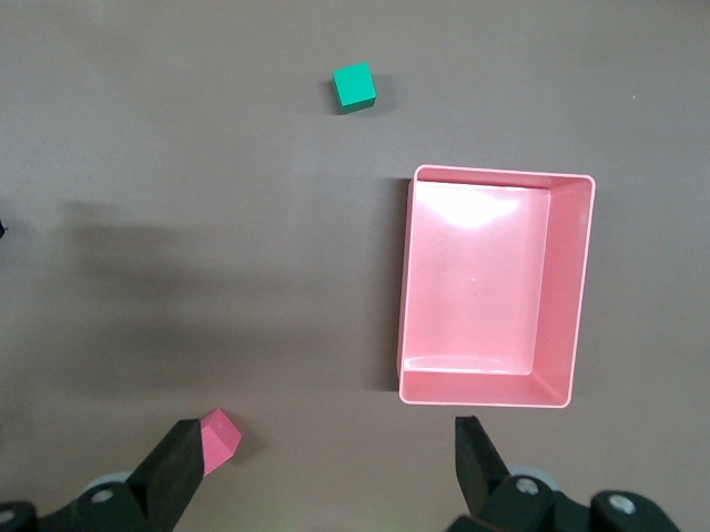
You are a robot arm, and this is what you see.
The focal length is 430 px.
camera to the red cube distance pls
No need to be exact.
62 cm.

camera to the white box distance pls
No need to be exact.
Not in the image.

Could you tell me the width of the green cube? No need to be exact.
5 cm.

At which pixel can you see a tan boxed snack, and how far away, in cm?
Not in this picture.

